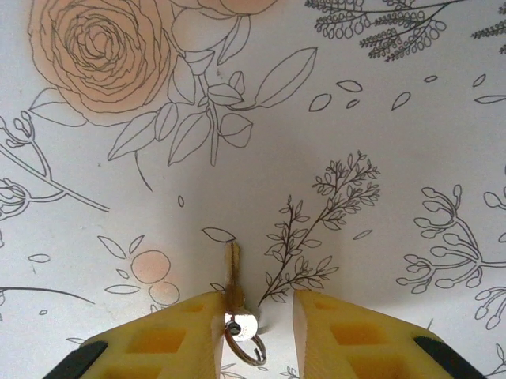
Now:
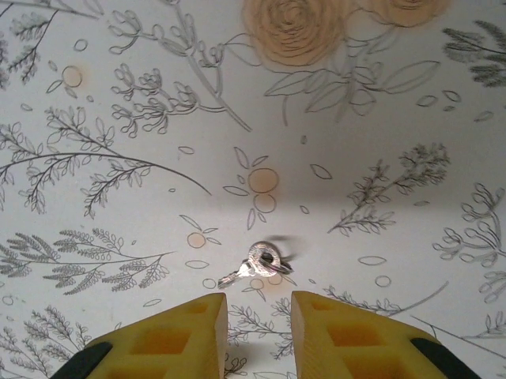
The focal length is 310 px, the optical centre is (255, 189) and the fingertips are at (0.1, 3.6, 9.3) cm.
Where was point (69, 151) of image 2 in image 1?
out of view
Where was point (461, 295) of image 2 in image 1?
[455, 330]
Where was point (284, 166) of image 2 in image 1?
[169, 241]
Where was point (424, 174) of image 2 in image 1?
[353, 197]
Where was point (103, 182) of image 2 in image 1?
out of view
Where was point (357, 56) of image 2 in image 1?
[206, 72]
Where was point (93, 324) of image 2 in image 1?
out of view
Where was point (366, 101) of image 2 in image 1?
[241, 127]
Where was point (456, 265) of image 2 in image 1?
[435, 296]
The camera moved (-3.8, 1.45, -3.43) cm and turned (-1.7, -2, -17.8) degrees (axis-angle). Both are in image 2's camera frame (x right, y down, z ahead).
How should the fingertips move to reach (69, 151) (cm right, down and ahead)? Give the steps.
Match in image 1: out of view, so can't triangulate
Estimated depth ~ 14.1 cm
Right of the camera ~ -8.6 cm
Down from the camera ~ -1.8 cm
Offset = (right, down, depth) - fingertips = (-8.6, -1.8, 14.1) - (0.1, 3.6, 9.3) = (-8.7, -5.4, 4.8) cm
Between the fingers? no
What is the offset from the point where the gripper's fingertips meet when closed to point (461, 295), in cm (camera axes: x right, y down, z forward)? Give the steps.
Match in image 1: (455, 330)
Lens distortion: small
Without the rotation = (455, 330) rotated by (1.7, 2, 17.8) degrees = (415, 378)
Parallax in y = 378 - 295 = 83 px
Pixels from centre = 378 - 189 = 189 px
Depth = (focal length * move down - pixels from centre * move ahead) / parallax = (310 * 1.45 - 189 * (-3.43)) / 83 = (449.5 - (-648.27)) / 83 = 1097.77 / 83 = 13.2 cm
Right of the camera ~ 8.9 cm
Down from the camera ~ 4.6 cm
Offset = (right, down, depth) - fingertips = (8.9, 4.6, 13.2) - (0.1, 3.6, 9.3) = (8.8, 1.0, 3.9) cm
Between the fingers? no
